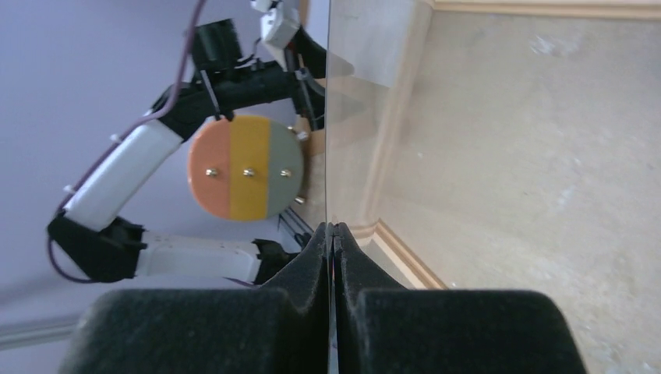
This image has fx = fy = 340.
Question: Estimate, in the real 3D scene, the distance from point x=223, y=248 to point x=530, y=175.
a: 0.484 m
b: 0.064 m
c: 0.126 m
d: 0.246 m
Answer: a: 0.484 m

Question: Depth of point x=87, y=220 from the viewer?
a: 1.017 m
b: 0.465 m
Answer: b: 0.465 m

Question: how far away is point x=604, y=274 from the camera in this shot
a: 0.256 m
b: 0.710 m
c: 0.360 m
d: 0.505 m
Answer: a: 0.256 m

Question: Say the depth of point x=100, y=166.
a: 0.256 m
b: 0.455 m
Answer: b: 0.455 m

